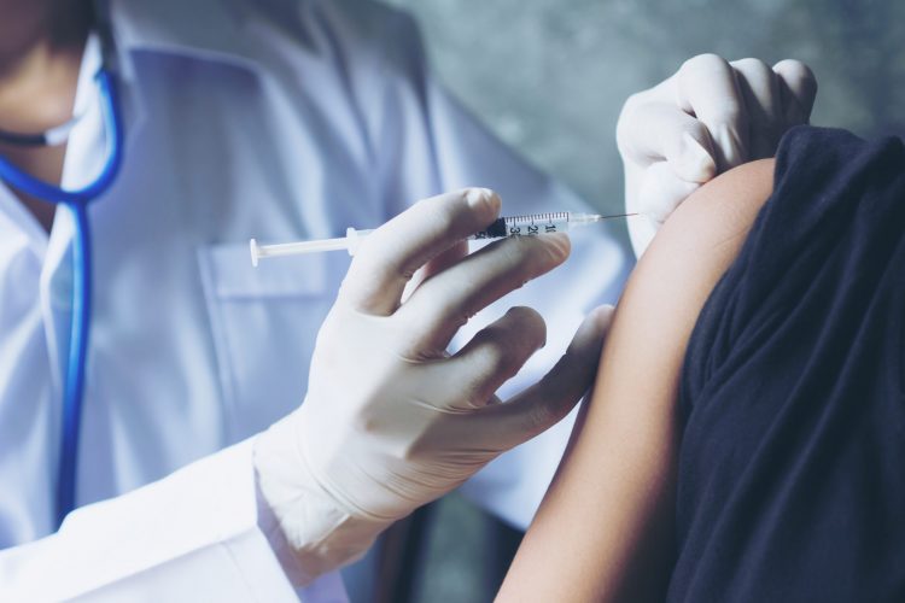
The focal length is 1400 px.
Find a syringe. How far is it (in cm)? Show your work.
Position in the image: (489, 233)
Endpoints: (254, 251), (634, 215)
Apparent span = √((634 - 254)² + (251 - 215)²) = 382 px
Real span ≈ 15.6 cm
Distance = focal length × real span / apparent span = 1400 × 15.6 / 382 = 57.2 cm
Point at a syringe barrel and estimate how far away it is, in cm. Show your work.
Position in the image: (526, 226)
Endpoints: (469, 238), (571, 217)
Apparent span = √((571 - 469)² + (238 - 217)²) = 104 px
Real span ≈ 4.2 cm
Distance = focal length × real span / apparent span = 1400 × 4.2 / 104 = 56.5 cm
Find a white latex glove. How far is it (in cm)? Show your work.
Position in the image: (410, 381)
Endpoints: (295, 577), (523, 236)
Apparent span = √((523 - 295)² + (577 - 236)²) = 410 px
Real span ≈ 16.1 cm
Distance = focal length × real span / apparent span = 1400 × 16.1 / 410 = 55.0 cm
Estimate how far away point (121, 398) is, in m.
0.70
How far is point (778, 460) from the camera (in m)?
0.47
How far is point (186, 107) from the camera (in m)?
0.77
